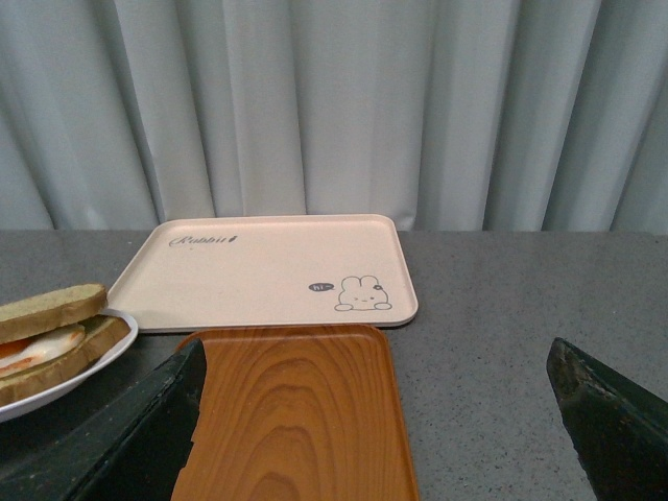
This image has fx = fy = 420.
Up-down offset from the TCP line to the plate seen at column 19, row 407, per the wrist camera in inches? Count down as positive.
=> +7.1
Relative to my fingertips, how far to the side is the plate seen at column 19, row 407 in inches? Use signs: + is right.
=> -9.5
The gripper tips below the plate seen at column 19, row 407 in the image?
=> no
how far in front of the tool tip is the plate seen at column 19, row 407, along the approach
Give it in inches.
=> 5.1
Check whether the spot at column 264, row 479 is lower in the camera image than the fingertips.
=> yes
